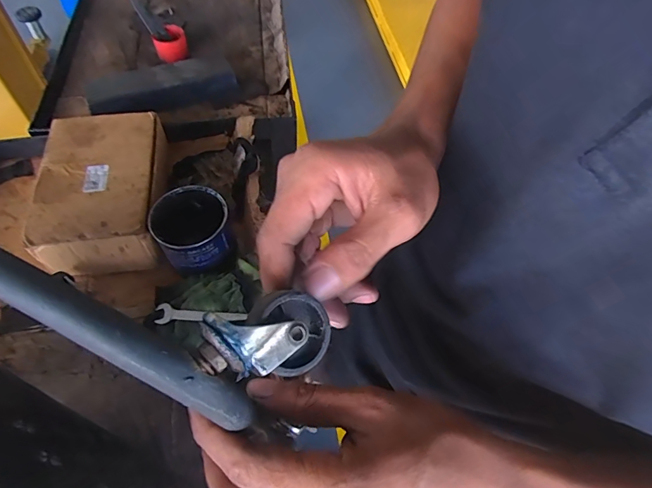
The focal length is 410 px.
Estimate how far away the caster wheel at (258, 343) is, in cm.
18.6
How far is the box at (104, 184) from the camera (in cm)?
62.3
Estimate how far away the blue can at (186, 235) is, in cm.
56.9
